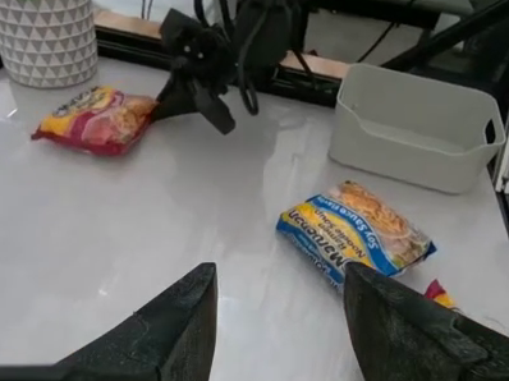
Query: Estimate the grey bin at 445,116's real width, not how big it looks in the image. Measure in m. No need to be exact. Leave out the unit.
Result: 0.18
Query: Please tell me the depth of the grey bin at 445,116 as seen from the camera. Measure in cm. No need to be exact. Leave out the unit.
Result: 57
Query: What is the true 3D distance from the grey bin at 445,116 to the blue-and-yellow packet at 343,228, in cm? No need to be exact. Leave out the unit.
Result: 28
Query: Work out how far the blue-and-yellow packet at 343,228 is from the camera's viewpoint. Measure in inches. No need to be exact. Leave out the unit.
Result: 16
